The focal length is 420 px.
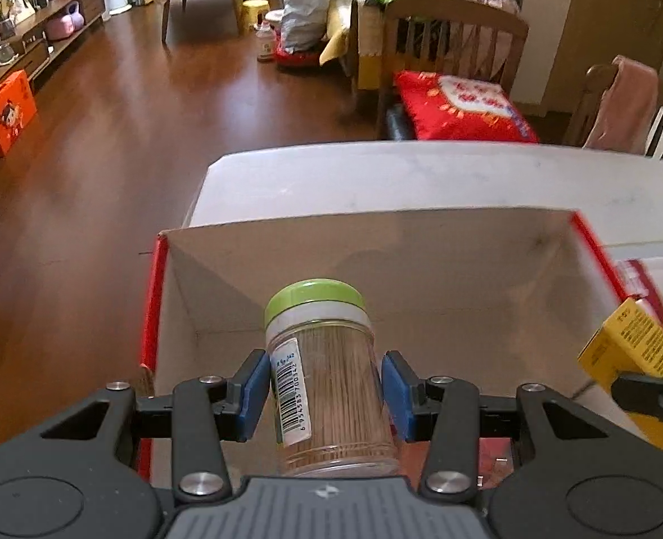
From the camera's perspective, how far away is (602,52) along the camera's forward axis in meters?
1.780

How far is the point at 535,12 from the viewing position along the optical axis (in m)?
1.622

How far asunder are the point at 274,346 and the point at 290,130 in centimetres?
179.9

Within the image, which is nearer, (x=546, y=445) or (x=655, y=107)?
(x=546, y=445)

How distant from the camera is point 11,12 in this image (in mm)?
1790

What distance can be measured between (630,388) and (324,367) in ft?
0.431

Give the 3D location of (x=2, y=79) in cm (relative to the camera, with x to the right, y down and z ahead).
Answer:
(-185.9, -106.1, 165.8)

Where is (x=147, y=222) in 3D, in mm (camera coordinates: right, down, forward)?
(-664, -167, 1419)

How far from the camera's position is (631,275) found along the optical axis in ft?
1.199

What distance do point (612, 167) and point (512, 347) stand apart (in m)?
0.386

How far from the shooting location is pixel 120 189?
1.530 m

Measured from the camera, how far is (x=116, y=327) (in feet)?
3.728

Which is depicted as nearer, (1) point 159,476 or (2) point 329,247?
(1) point 159,476

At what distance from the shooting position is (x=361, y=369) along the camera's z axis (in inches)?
5.74

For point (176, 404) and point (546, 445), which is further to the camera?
point (176, 404)

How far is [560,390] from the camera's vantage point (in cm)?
28.0

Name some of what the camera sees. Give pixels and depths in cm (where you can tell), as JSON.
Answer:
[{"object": "open cardboard box", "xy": [443, 244], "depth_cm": 27.1}, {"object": "gold box", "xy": [640, 345], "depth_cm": 15.1}, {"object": "clear toothpick jar", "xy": [330, 385]}]

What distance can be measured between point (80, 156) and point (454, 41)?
1741mm
